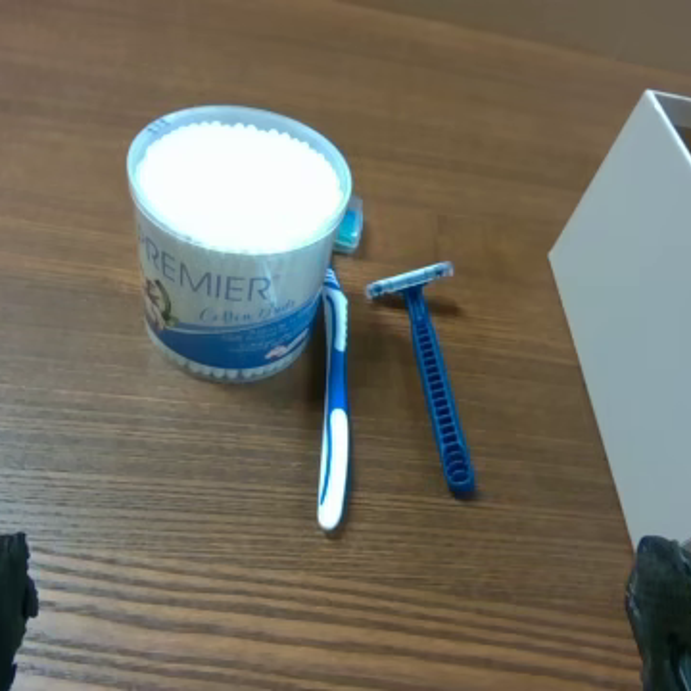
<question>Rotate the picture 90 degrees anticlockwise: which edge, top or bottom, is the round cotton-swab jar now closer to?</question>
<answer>bottom</answer>
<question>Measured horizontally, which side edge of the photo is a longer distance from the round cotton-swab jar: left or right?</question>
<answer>right</answer>
